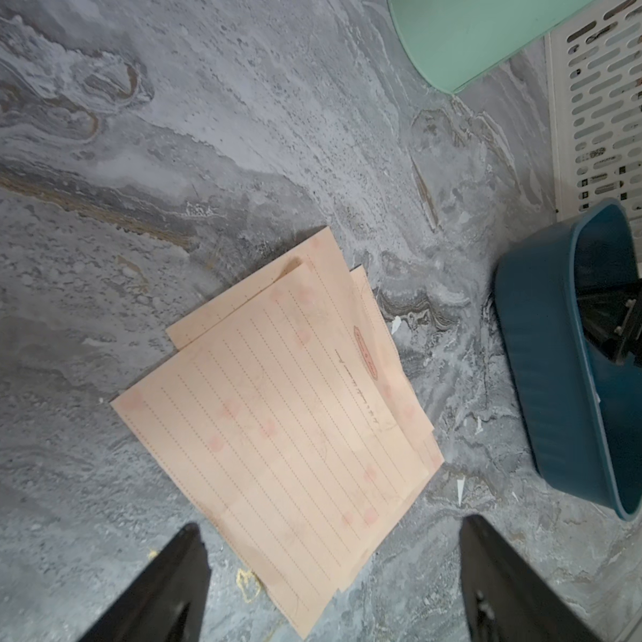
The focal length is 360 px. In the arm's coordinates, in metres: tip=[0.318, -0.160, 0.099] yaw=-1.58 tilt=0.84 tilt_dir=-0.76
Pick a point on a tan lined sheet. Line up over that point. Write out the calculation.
Tan lined sheet: pixel (262, 418)
Spot straight below the gripper: (221, 465)
Error right in the picture ≈ 0.019 m
Error up in the picture ≈ 0.018 m
Picture right, in the arm's axes = (cos(yaw), sin(yaw)) = (cos(-1.58), sin(-1.58)) = (-0.009, -1.000)
Picture up, in the arm's axes = (-sin(yaw), cos(yaw)) = (1.000, -0.009)
Move = error right × picture right + error up × picture up = 0.019 × (-0.009, -1.000) + 0.018 × (1.000, -0.009) = (0.018, -0.019) m
Target = tip + move = (0.318, -0.160) + (0.018, -0.019) = (0.336, -0.179) m
Length of the move = √(0.018² + (-0.019)²) = 0.026 m
Already lined up (within 0.02 m)? 0.026 ≥ 0.02, so no
